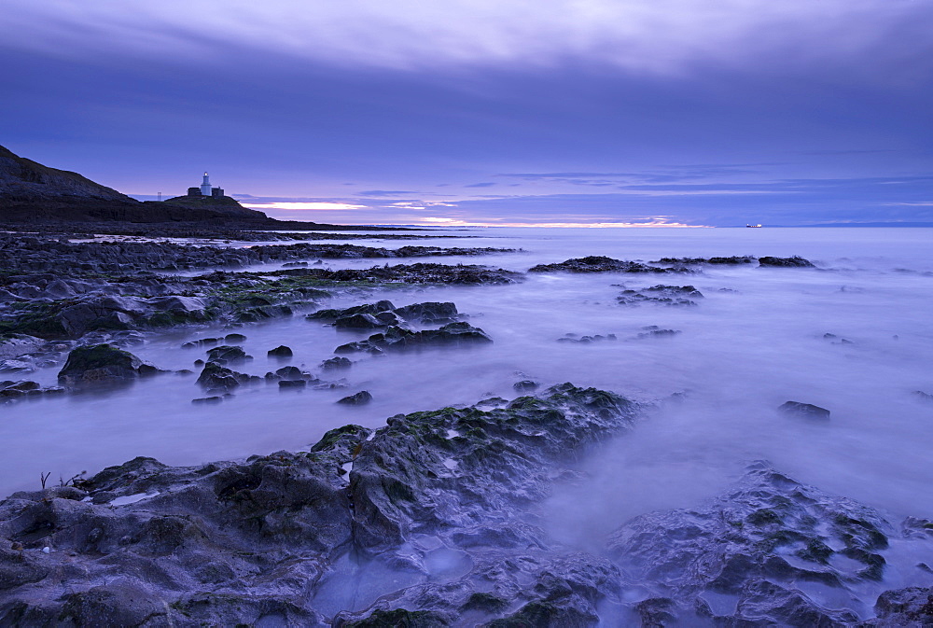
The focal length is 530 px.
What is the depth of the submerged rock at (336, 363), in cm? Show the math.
Endpoints: (321, 364), (352, 362)
Actual size ≈ 32.6 cm
Size in pixels = √((352 - 321)² + (364 - 362)²) = 31 px
Depth = focal length · actual size / size in pixels = 530 · 32.6 / 31 = 557.4 cm
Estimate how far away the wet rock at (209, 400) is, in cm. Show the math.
Endpoints: (191, 401), (223, 398)
Actual size ≈ 27.7 cm
Size in pixels = √((223 - 191)² + (401 - 398)²) = 32 px
Depth = focal length · actual size / size in pixels = 530 · 27.7 / 32 = 458.8 cm
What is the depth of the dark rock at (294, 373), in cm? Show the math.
Endpoints: (275, 375), (308, 375)
Actual size ≈ 32.5 cm
Size in pixels = 308 - 275 = 33 px
Depth = focal length · actual size / size in pixels = 530 · 32.5 / 33 = 522.0 cm
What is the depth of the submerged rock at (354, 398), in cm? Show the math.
Endpoints: (337, 403), (369, 392)
Actual size ≈ 29.7 cm
Size in pixels = √((369 - 337)² + (403 - 392)²) = 34 px
Depth = focal length · actual size / size in pixels = 530 · 29.7 / 34 = 463.0 cm
